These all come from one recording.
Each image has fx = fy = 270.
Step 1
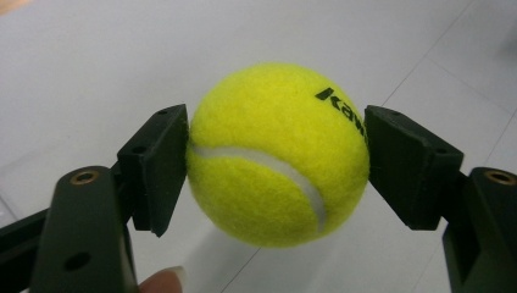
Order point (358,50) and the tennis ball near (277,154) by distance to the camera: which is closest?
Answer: tennis ball near (277,154)
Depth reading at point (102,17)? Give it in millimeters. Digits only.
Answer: 241
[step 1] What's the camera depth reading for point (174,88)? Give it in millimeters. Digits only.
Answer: 217
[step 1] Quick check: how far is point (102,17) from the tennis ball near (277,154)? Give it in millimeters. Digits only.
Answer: 260
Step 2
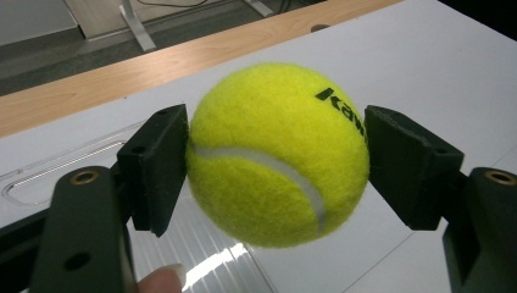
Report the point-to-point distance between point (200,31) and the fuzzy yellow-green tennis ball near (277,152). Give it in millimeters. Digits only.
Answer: 1642
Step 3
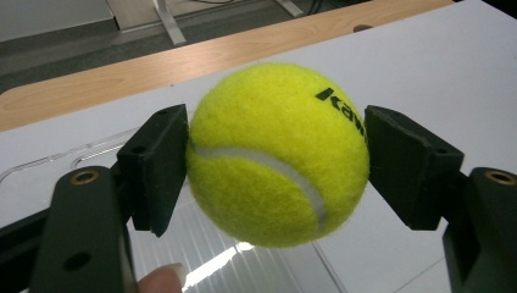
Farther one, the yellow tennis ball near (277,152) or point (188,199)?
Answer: point (188,199)
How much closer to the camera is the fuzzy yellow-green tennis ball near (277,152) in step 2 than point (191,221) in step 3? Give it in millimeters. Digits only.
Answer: 163
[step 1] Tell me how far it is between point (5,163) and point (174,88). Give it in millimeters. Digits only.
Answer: 127
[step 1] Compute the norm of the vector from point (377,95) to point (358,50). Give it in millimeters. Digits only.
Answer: 52
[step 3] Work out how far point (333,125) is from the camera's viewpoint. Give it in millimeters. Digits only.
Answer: 67
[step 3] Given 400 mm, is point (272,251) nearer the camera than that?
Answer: Yes
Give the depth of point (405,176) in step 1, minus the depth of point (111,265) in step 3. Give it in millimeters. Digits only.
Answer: 33
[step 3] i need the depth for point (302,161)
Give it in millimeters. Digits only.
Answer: 64
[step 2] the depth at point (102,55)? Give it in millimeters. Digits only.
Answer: 1360
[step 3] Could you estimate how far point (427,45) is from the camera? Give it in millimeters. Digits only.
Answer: 410
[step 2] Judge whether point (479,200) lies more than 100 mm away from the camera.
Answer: No
